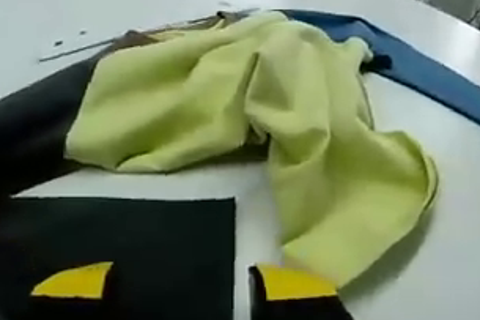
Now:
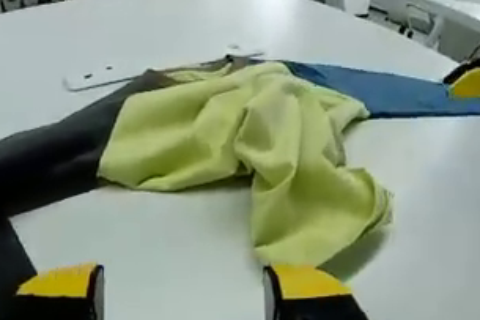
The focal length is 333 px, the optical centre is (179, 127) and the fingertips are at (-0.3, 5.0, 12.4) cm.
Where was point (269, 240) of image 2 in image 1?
[305, 227]
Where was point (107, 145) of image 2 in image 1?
[76, 119]
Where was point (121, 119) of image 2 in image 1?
[94, 85]
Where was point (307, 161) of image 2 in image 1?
[339, 124]
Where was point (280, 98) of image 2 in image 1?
[294, 45]
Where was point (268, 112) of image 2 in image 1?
[282, 62]
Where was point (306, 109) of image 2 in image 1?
[327, 58]
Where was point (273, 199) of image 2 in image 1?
[307, 174]
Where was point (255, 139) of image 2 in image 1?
[269, 97]
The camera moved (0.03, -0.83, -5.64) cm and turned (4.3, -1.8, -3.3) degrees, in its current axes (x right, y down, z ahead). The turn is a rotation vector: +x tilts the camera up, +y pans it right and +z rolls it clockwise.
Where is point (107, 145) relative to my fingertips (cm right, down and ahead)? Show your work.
Same point in image 1: (76, 119)
Lens distortion: small
With the camera's turn undone = (76, 119) rotated by (-4.3, 1.8, 3.3) degrees = (87, 138)
Shift in x = 87 - 107 = -20 px
Pixels from centre = 87 - 179 = -92 px
Depth = (focal length · move right - pixels from centre · move ahead) / shift = (333 · 0.03 - (-92) · (-5.64)) / (-20) = (9.99 - 518.88) / (-20) = -508.89 / (-20) = 25.4 cm
Right of the camera = (x - centre x) · depth / focal length = (107 - 179) · 25.4 / 333 = -5.5 cm
Down from the camera = (y - centre y) · depth / focal length = (145 - 127) · 25.4 / 333 = 1.4 cm
Offset = (right, down, depth) - fingertips = (-5.5, 1.4, 25.4) - (-0.3, 5.0, 12.4) = (-5.2, -3.6, 13.0) cm
Between the fingers? no
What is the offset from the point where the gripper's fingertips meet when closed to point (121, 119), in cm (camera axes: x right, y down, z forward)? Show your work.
Same point in image 1: (94, 85)
Lens distortion: small
With the camera's turn undone = (94, 85) rotated by (-4.3, 1.8, 3.3) degrees = (107, 106)
Shift in x = 107 - 121 = -14 px
Pixels from centre = 107 - 179 = -72 px
Depth = (focal length · move right - pixels from centre · move ahead) / shift = (333 · 0.03 - (-72) · (-5.64)) / (-14) = (9.99 - 406.08) / (-14) = -396.09 / (-14) = 28.3 cm
Right of the camera = (x - centre x) · depth / focal length = (121 - 179) · 28.3 / 333 = -4.9 cm
Down from the camera = (y - centre y) · depth / focal length = (119 - 127) · 28.3 / 333 = -0.7 cm
Offset = (right, down, depth) - fingertips = (-4.9, -0.7, 28.3) - (-0.3, 5.0, 12.4) = (-4.6, -5.7, 15.9) cm
Between the fingers? no
